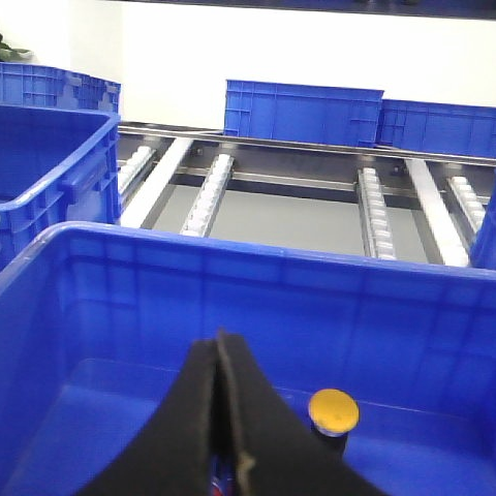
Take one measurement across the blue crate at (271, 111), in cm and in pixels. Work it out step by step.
True size: about 42.6 cm
Edge pixels: (225, 108), (378, 118)
Size in pixels = sqrt((378 - 225)^2 + (118 - 108)^2) = 153 px
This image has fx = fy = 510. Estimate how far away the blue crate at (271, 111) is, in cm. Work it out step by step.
Depth = focal length * true size / size in pixels = 510 * 42.6 / 153 = 142.0 cm
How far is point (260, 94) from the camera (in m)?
1.447
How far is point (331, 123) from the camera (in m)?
1.436
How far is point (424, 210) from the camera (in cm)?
85.1
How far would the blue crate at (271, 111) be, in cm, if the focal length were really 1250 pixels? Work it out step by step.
Depth = focal length * true size / size in pixels = 1250 * 42.6 / 153 = 348.0 cm
